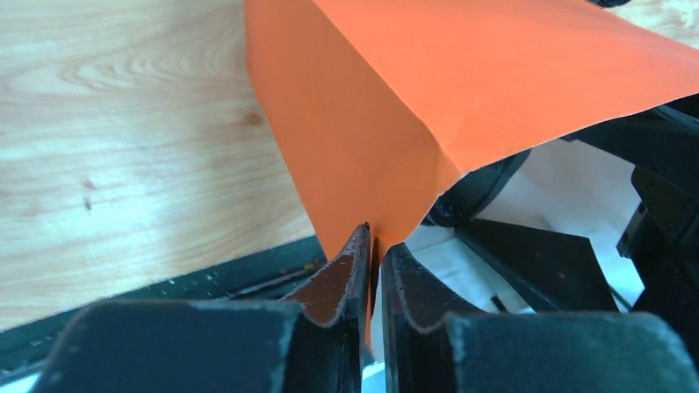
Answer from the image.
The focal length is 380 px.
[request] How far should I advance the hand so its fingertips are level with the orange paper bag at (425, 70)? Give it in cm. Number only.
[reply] 2.7
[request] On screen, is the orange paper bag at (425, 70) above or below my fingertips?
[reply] above
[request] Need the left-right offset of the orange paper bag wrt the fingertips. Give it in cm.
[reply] right 1.6
